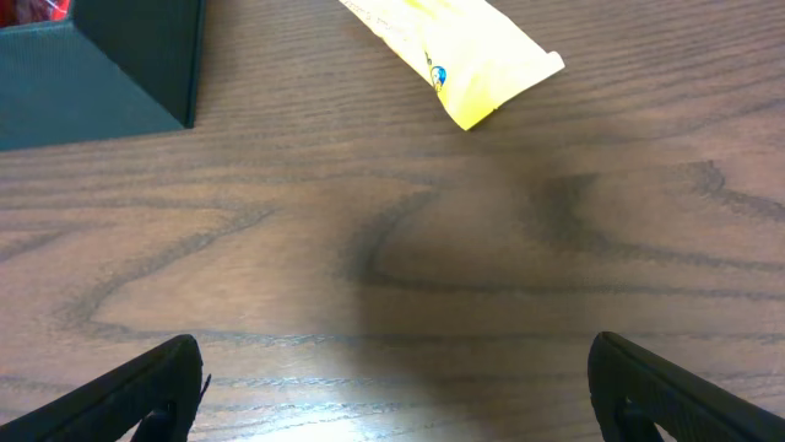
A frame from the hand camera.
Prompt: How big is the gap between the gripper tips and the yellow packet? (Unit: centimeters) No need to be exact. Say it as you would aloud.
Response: Fifteen centimetres.

